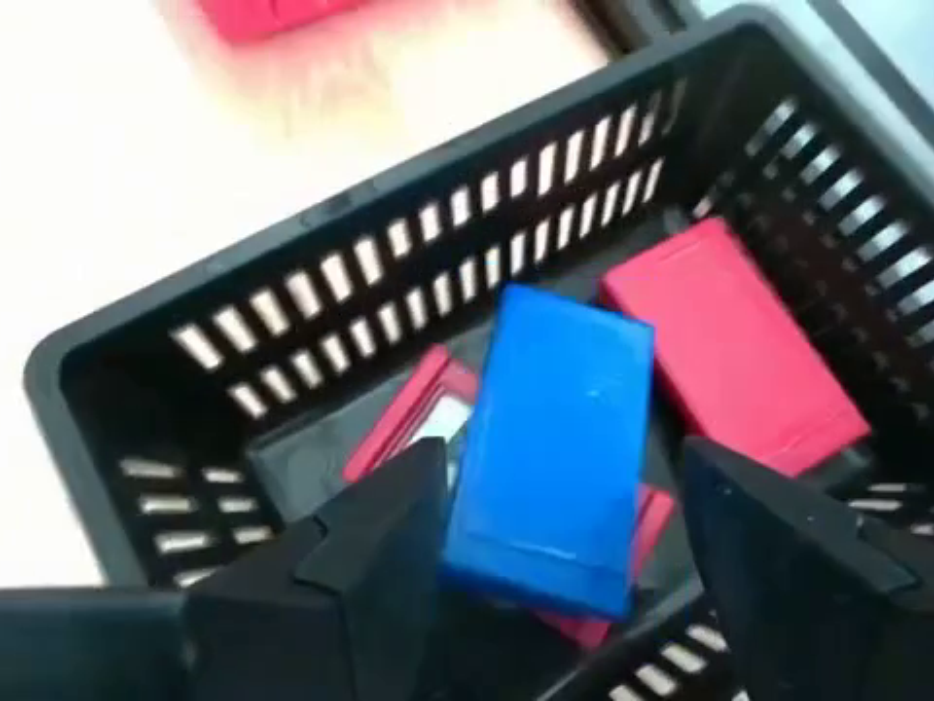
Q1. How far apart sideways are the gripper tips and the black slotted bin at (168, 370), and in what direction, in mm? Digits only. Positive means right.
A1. -66

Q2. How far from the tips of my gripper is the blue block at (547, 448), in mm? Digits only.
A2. 3

